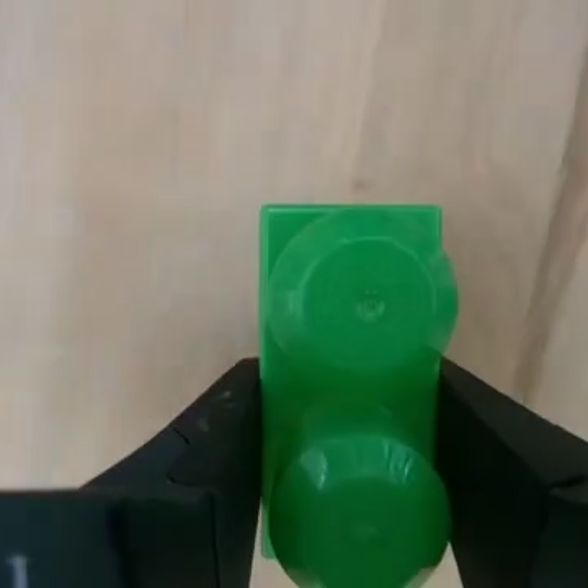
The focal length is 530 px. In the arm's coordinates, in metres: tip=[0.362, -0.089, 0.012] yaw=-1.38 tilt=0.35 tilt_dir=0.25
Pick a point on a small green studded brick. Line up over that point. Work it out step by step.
Small green studded brick: pixel (356, 415)
Spot straight below the gripper: (340, 392)
Offset right in the picture ≈ 0.001 m
Offset up in the picture ≈ 0.001 m
Picture right, in the arm's axes = (cos(yaw), sin(yaw)) = (cos(-1.38), sin(-1.38)) = (0.190, -0.982)
Picture up, in the arm's axes = (-sin(yaw), cos(yaw)) = (0.982, 0.190)
Move = offset right * picture right + offset up * picture up = 0.001 * (0.190, -0.982) + 0.001 * (0.982, 0.190) = (0.001, -0.001) m
Target = tip + move = (0.362, -0.089) + (0.001, -0.001) = (0.363, -0.090) m
Length of the move = sqrt(0.001^2 + (-0.001)^2) = 0.001 m
Lined up before the move (within 0.02 m)? 0.001 < 0.02, so yes
